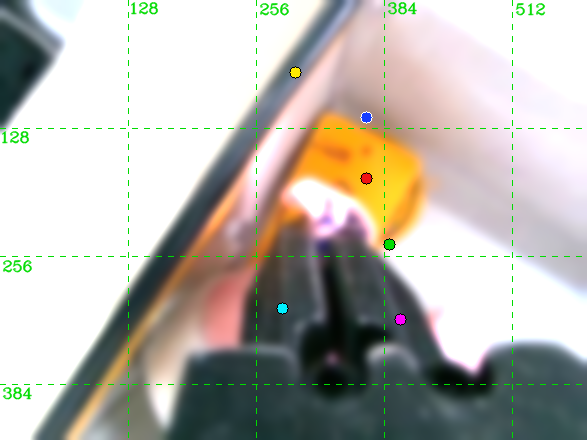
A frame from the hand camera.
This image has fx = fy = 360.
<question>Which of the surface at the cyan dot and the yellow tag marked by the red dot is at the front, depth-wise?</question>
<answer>the surface at the cyan dot</answer>
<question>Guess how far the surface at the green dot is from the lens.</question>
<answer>13.7 cm</answer>
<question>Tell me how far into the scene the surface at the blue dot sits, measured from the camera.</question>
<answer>13.4 cm</answer>
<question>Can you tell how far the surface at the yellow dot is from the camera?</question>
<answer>7.5 cm</answer>
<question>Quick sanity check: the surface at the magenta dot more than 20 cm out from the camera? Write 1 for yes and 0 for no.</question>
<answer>0</answer>
